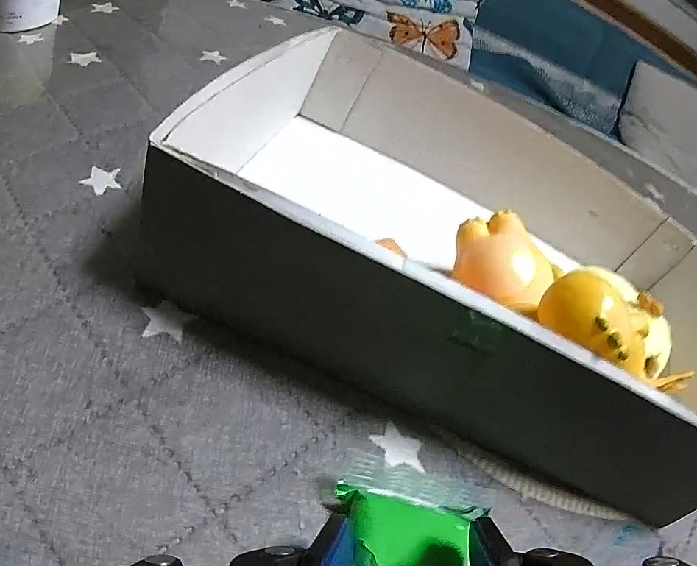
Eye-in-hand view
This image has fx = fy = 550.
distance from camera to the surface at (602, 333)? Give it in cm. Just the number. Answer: 17.4
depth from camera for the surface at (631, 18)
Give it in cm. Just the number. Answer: 193.5
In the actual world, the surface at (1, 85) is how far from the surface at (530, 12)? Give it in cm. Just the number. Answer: 181.1
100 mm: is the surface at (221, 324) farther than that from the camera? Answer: Yes
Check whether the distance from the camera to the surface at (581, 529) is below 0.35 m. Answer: Yes
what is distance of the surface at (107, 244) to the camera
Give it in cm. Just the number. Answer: 23.5
